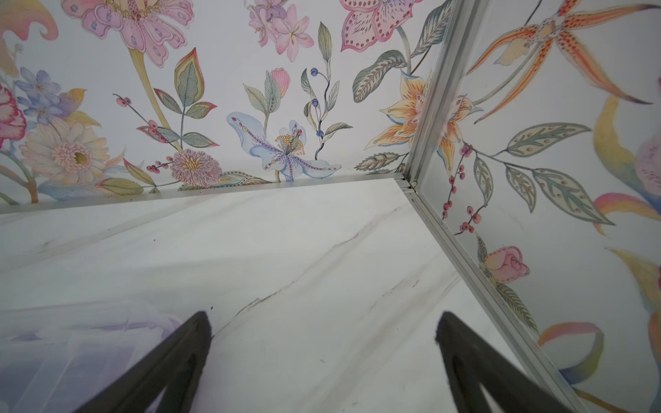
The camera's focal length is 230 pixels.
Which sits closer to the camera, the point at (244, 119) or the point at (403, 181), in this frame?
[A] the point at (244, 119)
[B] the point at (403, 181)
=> A
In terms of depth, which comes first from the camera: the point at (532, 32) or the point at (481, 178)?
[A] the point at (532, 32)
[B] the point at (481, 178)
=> A
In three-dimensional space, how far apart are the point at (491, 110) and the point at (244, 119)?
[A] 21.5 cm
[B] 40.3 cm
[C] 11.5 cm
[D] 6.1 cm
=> B
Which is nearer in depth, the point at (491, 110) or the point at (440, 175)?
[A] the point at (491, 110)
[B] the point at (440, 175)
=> A
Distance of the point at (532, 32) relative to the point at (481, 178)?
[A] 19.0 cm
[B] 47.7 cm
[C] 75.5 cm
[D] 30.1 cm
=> A
